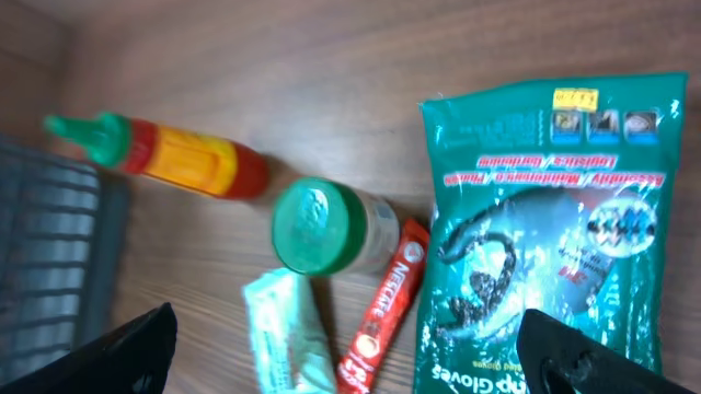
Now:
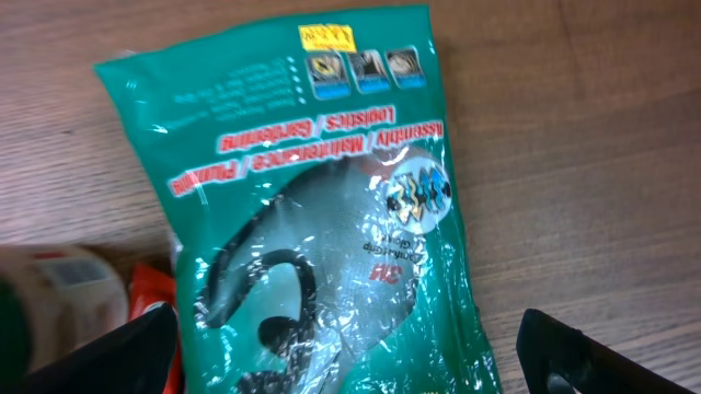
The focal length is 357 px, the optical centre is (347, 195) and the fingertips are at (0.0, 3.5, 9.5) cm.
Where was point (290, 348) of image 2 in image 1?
[487, 295]
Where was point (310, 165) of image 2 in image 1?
[534, 186]
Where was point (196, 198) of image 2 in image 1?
[457, 189]
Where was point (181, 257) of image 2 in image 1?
[437, 220]
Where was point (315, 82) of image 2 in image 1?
[555, 130]
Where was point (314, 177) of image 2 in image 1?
[535, 194]
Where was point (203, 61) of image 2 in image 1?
[482, 108]
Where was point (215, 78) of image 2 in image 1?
[487, 119]
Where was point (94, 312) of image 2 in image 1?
[386, 236]
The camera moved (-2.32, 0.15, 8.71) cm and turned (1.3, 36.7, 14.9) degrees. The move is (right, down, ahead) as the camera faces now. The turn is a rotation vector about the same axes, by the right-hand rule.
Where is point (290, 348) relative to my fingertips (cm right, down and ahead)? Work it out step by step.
In image 1: (487, 295)
Lens distortion: small
Without the rotation = (487, 295) rotated by (-1.3, -36.7, -14.9) degrees = (273, 290)
Parallax in y = 290 - 348 = -58 px
Pixels from centre = 290 - 195 = 95 px
Depth = (focal length * move down - pixels from centre * move ahead) / parallax = (357 * 0.15 - 95 * 8.71) / (-58) = (53.55 - 827.45) / (-58) = -773.9 / (-58) = 13.3 cm
Right of the camera = (x - centre x) * depth / focal length = (290 - 347) * 13.3 / 357 = -2.1 cm
Down from the camera = (y - centre y) * depth / focal length = (348 - 195) * 13.3 / 357 = 5.7 cm
Offset = (right, down, depth) - fingertips = (-2.1, 5.7, 13.3) - (0.0, 3.5, 9.5) = (-2.1, 2.2, 3.8) cm
Is that point where the fingertips would close? no
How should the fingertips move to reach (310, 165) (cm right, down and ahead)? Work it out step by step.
In image 1: (534, 186)
Lens distortion: small
Without the rotation = (534, 186) rotated by (-1.3, -36.7, -14.9) degrees = (286, 180)
Parallax in x = 286 - 310 = -24 px
Pixels from centre = 286 - 347 = -61 px
Depth = (focal length * move right - pixels from centre * move ahead) / parallax = (357 * (-2.32) - (-61) * 8.71) / (-24) = (-828.24 - (-531.31)) / (-24) = -296.93 / (-24) = 12.4 cm
Right of the camera = (x - centre x) * depth / focal length = (310 - 347) * 12.4 / 357 = -1.3 cm
Down from the camera = (y - centre y) * depth / focal length = (165 - 195) * 12.4 / 357 = -1.0 cm
Offset = (right, down, depth) - fingertips = (-1.3, -1.0, 12.4) - (0.0, 3.5, 9.5) = (-1.3, -4.5, 2.9) cm
Is that point where the fingertips would close? no
